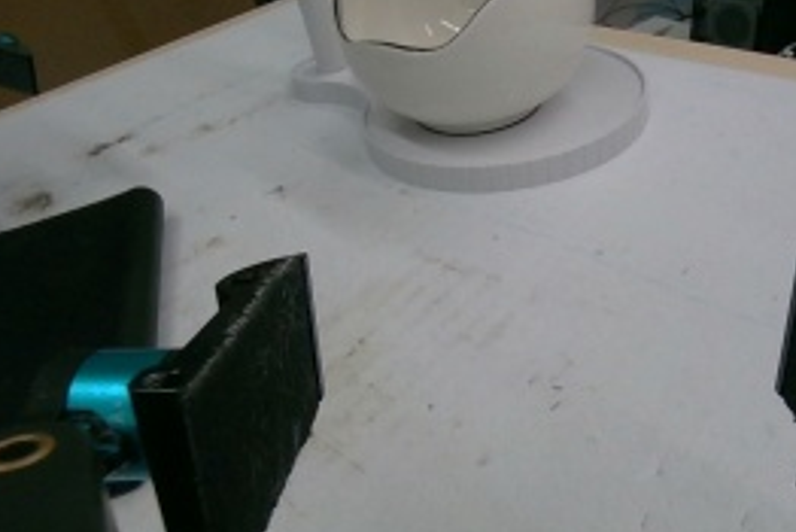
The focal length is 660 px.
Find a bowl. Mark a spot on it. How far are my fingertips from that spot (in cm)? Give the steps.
Where the fingertips would meet: at (549, 381), depth ≈ 11.2 cm
Bowl: at (463, 34), depth ≈ 29.4 cm
Forward = object depth − fingertip depth = 29.4 − 11.2 = 18.2 cm
Right of the fingertips ≈ -2.4 cm
Down from the fingertips ≈ -14.1 cm
Total distance = √(forward² + right² + down²) = √(18.2² + (-2.4)² + (-14.1)²) = 23.1 cm
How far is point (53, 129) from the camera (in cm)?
47.1
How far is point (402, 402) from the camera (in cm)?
23.8
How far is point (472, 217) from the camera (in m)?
0.32
